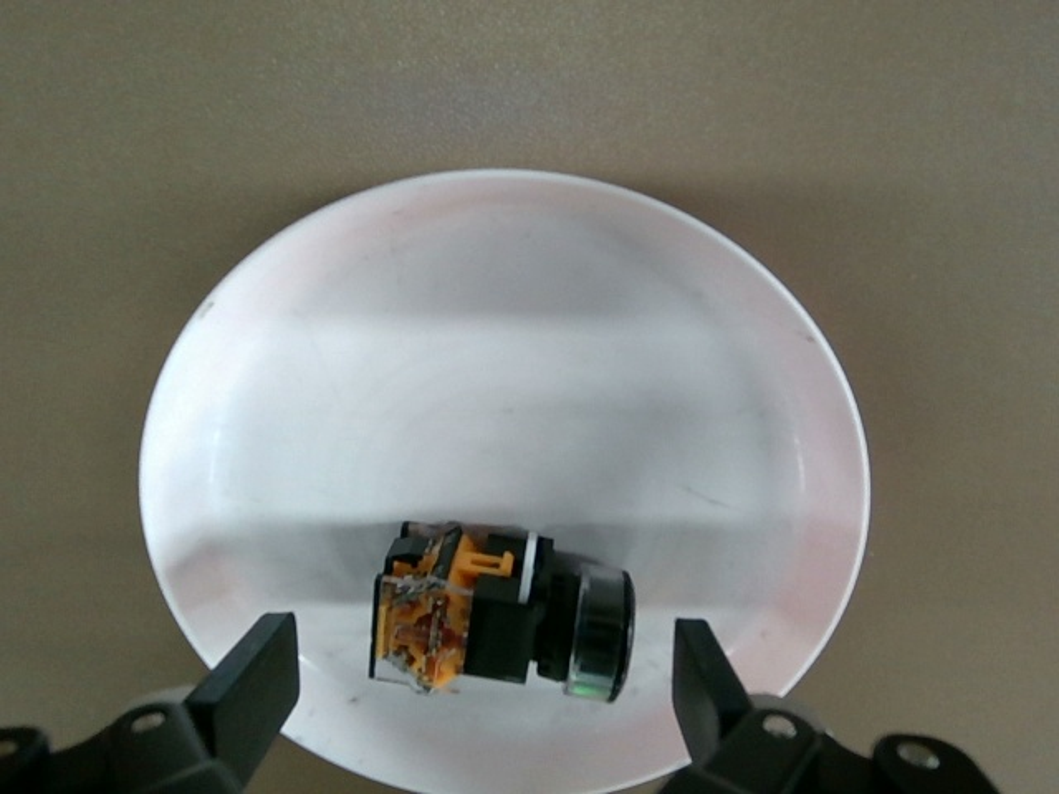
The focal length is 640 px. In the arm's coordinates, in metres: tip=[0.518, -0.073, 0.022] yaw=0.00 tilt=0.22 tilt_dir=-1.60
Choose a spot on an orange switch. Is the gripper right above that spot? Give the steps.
Orange switch: pixel (497, 626)
Where the gripper would land: (491, 632)
Offset right in the image: about 0.002 m
Offset up in the image: about 0.003 m
Image right, in the arm's axes = (cos(yaw), sin(yaw)) = (cos(0.00), sin(0.00)) = (1.000, 0.000)
Image up, in the arm's axes = (-sin(yaw), cos(yaw)) = (0.000, 1.000)
Move = offset right * image right + offset up * image up = 0.002 * (1.000, 0.000) + 0.003 * (0.000, 1.000) = (0.002, 0.003) m
Goal = tip + move = (0.518, -0.073) + (0.002, 0.003) = (0.520, -0.070) m
Length of the move = sqrt(0.002^2 + 0.003^2) = 0.004 m
Lined up (within 0.02 m)? 0.004 < 0.02, so yes
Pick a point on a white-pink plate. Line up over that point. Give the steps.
White-pink plate: pixel (497, 331)
Where the gripper would land: (491, 632)
Offset right in the image: about 0.003 m
Offset up in the image: about 0.073 m
Image right, in the arm's axes = (cos(yaw), sin(yaw)) = (cos(0.00), sin(0.00)) = (1.000, 0.000)
Image up, in the arm's axes = (-sin(yaw), cos(yaw)) = (0.000, 1.000)
Move = offset right * image right + offset up * image up = 0.003 * (1.000, 0.000) + 0.073 * (0.000, 1.000) = (0.003, 0.073) m
Goal = tip + move = (0.518, -0.073) + (0.003, 0.073) = (0.521, 0.000) m
Length of the move = sqrt(0.003^2 + 0.073^2) = 0.073 m
Lined up already (within 0.02 m)? 0.073 >= 0.02, so no
